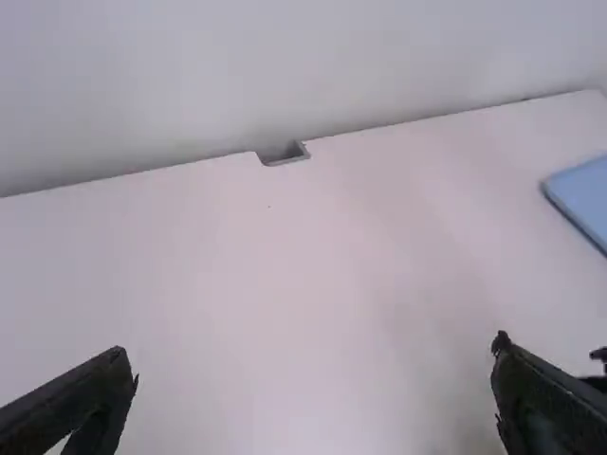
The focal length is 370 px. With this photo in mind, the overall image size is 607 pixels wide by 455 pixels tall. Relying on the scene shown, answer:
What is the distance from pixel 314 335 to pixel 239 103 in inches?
10.64

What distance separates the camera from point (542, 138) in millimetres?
649

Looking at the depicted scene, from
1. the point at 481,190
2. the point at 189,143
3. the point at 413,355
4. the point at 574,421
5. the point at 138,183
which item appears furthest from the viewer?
the point at 481,190

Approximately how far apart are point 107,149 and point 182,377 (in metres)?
0.250

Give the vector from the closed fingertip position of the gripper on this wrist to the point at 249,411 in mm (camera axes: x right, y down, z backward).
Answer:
(-49, 107, -193)

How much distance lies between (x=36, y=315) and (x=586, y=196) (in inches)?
28.13

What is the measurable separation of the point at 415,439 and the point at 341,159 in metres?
0.329

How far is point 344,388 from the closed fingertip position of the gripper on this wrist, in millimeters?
244

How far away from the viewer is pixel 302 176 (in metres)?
0.454

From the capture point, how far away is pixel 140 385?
280mm

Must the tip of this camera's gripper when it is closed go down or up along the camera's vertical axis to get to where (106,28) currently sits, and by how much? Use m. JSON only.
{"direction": "up", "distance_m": 0.200}

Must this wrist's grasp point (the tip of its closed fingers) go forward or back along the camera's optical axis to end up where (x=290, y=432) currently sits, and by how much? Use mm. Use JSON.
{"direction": "forward", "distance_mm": 191}

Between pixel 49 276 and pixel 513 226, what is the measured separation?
0.525 metres

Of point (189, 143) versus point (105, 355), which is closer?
point (105, 355)

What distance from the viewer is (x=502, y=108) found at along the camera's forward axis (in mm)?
682

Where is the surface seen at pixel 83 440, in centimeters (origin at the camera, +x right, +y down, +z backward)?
(-5.0, 4.6, -8.0)

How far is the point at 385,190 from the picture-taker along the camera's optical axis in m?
0.474

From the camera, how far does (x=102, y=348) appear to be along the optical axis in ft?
0.947

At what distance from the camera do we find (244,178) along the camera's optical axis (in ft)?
1.409

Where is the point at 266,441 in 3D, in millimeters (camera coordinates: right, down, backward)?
(-34, 159, -278)

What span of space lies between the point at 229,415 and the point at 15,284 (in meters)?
0.206

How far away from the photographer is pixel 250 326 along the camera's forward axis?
1.076 ft

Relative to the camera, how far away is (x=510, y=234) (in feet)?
1.571

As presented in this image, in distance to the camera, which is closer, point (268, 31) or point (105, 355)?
point (105, 355)

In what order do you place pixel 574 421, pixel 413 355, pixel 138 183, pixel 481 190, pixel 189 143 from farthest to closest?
pixel 481 190
pixel 189 143
pixel 138 183
pixel 413 355
pixel 574 421

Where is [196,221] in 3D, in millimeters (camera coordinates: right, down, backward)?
(-118, -10, -379)

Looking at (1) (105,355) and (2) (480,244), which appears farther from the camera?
(2) (480,244)
